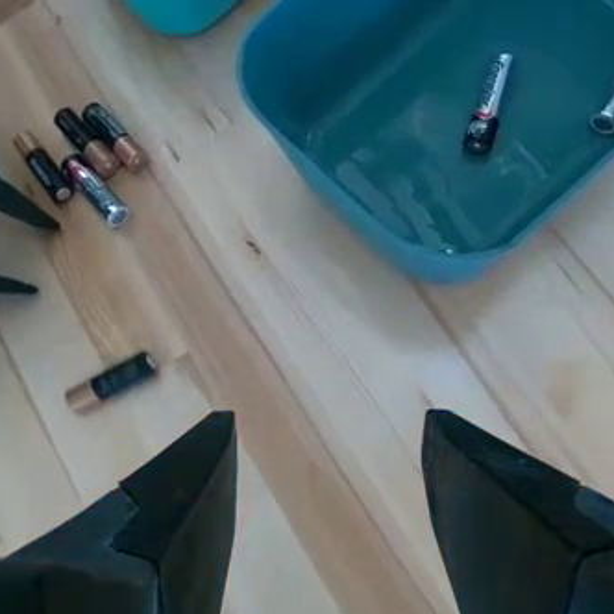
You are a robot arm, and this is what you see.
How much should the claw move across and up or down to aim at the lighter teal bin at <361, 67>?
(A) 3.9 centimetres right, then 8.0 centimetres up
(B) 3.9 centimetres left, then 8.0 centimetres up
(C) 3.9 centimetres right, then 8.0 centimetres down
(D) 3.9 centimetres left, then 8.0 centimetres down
A
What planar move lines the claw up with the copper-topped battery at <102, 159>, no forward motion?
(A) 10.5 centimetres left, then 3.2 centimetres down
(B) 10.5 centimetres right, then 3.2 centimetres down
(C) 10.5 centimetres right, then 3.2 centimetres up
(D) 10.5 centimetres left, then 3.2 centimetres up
D
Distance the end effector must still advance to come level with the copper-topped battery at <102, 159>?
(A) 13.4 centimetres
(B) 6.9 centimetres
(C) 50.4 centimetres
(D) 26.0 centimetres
D
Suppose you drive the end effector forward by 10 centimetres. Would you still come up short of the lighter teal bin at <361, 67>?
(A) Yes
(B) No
A
